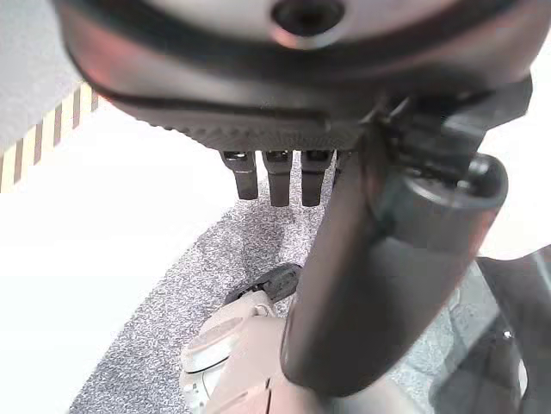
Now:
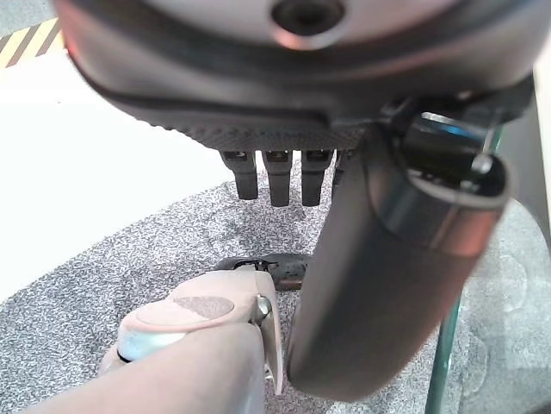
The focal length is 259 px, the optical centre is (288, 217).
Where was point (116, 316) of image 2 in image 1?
[162, 380]
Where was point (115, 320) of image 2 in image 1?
[163, 383]
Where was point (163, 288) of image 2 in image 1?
[189, 342]
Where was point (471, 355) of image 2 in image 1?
hidden
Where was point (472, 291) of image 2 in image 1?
hidden
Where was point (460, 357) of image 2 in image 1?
hidden
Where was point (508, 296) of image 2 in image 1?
hidden
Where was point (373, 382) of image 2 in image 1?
on the gripper
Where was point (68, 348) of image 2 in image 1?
out of view
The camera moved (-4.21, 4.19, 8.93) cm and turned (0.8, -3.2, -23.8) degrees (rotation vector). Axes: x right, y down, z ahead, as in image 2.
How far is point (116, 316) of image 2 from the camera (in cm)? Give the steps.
In image 1: (162, 380)
Lens distortion: small
Corrected for the turn = (162, 380) rotated by (-0.8, 3.2, 23.8) degrees = (124, 319)
Parallax in x = 124 − 116 = 8 px, too small to triangulate
Depth by eye ≈ 43.6 cm
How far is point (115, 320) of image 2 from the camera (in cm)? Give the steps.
In image 1: (163, 383)
Lens distortion: small
Corrected for the turn = (163, 383) rotated by (-0.8, 3.2, 23.8) degrees = (124, 322)
Parallax in x = 124 − 115 = 9 px, too small to triangulate
Depth by eye ≈ 43.5 cm
